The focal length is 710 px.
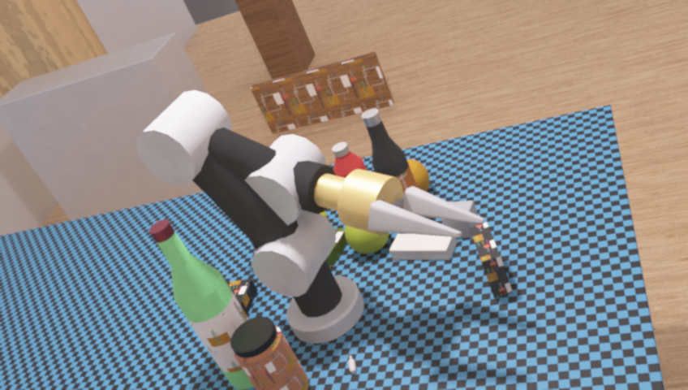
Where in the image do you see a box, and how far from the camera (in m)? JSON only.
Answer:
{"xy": [491, 260], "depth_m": 1.025}

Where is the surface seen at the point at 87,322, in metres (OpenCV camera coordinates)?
(-0.516, 0.257, 1.430)

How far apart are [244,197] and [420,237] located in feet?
1.105

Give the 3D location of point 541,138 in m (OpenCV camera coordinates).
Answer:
(0.378, -0.108, 1.361)

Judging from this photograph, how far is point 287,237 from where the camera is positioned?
41.52 inches

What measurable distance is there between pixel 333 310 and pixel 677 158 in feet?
5.553

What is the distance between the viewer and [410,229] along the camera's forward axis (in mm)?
911

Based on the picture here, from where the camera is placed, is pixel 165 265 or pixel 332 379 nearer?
pixel 332 379

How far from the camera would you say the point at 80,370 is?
1.306 m

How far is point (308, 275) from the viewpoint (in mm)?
1047

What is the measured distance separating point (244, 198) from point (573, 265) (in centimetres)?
49.6

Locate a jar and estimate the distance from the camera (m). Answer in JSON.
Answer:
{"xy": [267, 356], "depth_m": 0.981}

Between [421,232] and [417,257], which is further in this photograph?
[417,257]

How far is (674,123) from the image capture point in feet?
8.242

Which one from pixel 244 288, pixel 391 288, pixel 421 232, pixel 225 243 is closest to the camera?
pixel 421 232

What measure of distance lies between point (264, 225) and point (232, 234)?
47.2cm

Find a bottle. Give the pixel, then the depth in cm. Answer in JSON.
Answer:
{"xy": [204, 301], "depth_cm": 101.1}

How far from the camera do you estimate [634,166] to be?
2407 mm

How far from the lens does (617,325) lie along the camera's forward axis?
0.940 meters

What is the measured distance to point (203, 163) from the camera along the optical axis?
1010mm

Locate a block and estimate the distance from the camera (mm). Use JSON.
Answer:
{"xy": [422, 247], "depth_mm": 1190}
